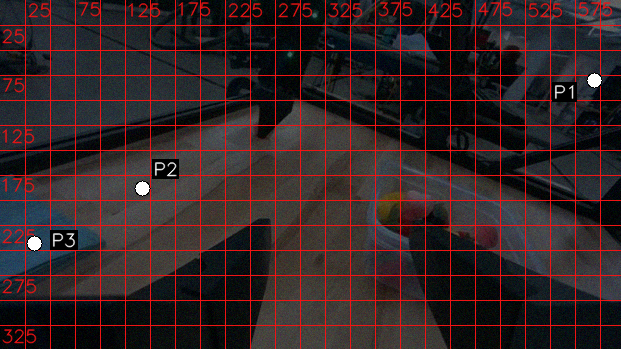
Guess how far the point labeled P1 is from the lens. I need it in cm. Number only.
380.3
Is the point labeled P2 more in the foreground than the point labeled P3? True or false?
False.
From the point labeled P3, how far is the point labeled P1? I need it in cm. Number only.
525.3
